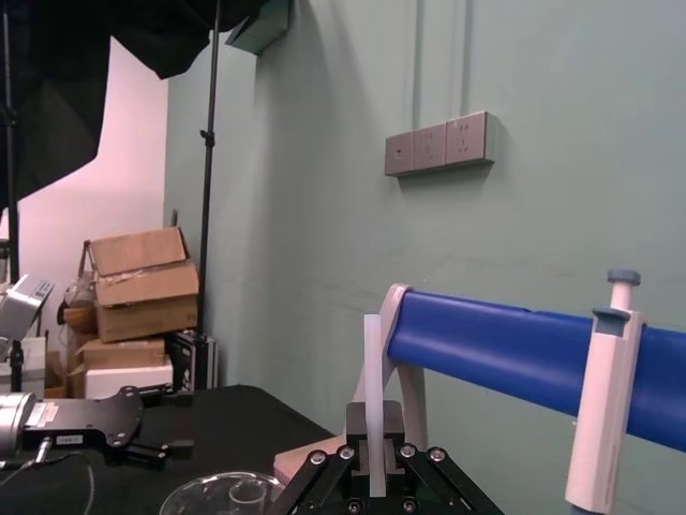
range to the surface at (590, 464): 240 mm.
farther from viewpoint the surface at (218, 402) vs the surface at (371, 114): The surface at (371, 114).
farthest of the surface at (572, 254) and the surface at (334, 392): The surface at (334, 392).
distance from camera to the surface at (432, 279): 890 mm.
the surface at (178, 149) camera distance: 2355 mm.
